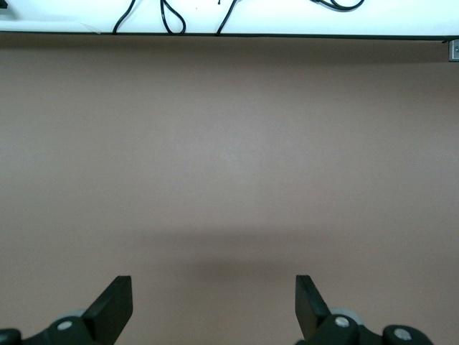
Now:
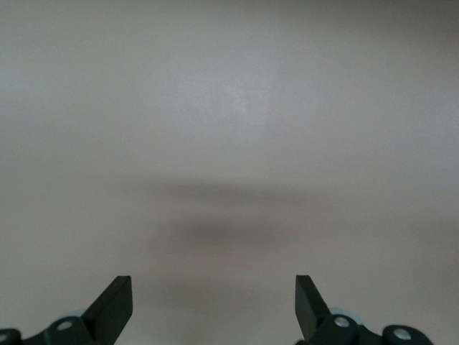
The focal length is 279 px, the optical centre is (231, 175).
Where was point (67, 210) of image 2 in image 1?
[71, 282]
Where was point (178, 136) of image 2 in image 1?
[178, 201]
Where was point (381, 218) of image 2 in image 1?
[382, 266]
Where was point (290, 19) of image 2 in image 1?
[271, 90]
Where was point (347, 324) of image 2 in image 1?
on the gripper
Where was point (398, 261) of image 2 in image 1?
[407, 310]
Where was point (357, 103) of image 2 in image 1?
[342, 158]
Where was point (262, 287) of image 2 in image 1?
out of view
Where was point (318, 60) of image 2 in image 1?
[300, 123]
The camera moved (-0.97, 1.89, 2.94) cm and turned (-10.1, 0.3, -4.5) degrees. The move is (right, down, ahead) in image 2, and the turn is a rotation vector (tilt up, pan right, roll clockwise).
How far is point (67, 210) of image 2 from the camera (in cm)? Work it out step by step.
In image 1: (71, 282)
Lens distortion: small
With the camera's turn undone = (71, 282) rotated by (10.1, -0.3, 4.5) degrees = (71, 217)
Parallax in y = 217 − 210 = 7 px, too small to triangulate
Estimated depth ≈ 55.2 cm
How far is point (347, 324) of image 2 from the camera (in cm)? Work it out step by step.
In image 1: it moves with the camera, so can't triangulate
Estimated depth ≈ 10.1 cm
